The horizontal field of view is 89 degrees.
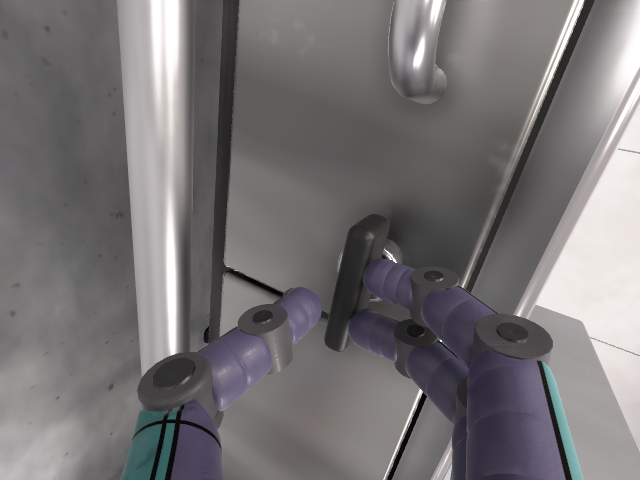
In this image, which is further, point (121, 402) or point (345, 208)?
point (121, 402)

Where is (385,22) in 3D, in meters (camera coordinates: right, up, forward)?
(0.019, 0.063, 0.094)

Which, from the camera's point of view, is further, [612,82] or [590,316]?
[590,316]

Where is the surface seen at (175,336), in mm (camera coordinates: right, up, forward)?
(-79, -53, 178)

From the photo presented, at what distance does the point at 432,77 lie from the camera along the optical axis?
73 millimetres

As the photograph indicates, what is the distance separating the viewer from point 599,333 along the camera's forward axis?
2.123 metres

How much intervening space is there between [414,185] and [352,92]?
0.117ft

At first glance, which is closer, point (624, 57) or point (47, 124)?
point (624, 57)

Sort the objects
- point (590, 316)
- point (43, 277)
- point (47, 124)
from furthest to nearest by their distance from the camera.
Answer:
point (590, 316), point (43, 277), point (47, 124)

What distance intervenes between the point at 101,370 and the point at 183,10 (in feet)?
4.210

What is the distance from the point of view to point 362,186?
0.367 feet

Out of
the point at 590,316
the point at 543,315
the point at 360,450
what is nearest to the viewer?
the point at 360,450

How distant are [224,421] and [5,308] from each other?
0.910 m

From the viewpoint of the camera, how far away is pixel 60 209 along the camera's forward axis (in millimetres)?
813

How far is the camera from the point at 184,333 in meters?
0.183

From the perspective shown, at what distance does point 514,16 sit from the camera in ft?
0.265

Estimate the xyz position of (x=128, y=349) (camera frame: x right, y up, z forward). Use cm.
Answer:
(-67.7, -38.7, 115.4)

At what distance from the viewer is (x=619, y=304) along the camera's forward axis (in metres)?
2.029

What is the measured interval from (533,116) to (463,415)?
75mm

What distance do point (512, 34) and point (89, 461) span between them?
1.627 m

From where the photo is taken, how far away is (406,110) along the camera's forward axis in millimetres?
98

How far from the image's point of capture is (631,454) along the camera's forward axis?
0.545 meters

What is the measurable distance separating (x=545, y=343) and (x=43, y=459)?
57.27 inches
